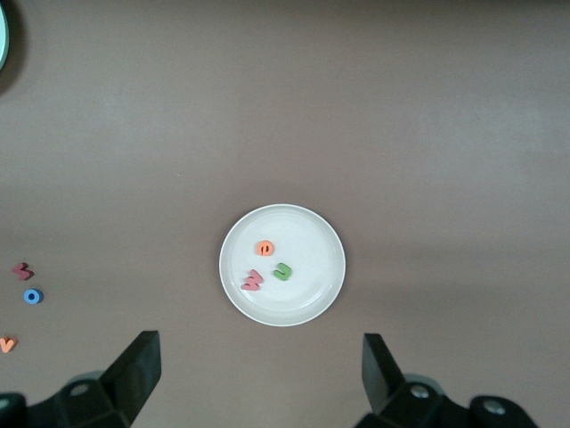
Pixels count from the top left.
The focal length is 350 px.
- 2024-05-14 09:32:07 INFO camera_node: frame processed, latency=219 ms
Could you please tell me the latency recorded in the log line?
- 219 ms
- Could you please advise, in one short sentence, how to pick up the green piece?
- Please lower the open fingers slowly over the green piece and close them gently, taking care not to press on the plate beneath it.
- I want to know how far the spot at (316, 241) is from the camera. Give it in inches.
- 21.8 inches
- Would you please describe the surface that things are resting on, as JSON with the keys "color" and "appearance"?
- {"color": "greyish brown", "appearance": "flat, smooth and plain"}
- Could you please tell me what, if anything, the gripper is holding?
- The gripper isn't holding anything; its fingers are apart and empty.
